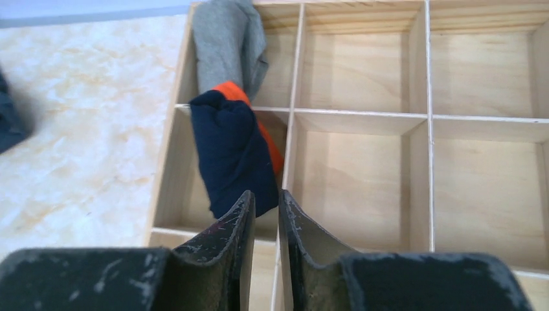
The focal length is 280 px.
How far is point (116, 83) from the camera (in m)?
0.33
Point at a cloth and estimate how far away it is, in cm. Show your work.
Location: (227, 25)
Edges: (196, 53), (265, 47)
Apparent size = sqrt((265 - 196)^2 + (53 - 47)^2) = 69 px
Real size ≈ 6.6 cm
Distance from the camera = focal length * real size / apparent size = 280 * 6.6 / 69 = 26.8 cm
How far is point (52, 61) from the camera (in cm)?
35.8
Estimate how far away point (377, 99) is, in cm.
27.4
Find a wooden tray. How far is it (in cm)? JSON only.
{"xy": [401, 103], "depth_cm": 27.0}
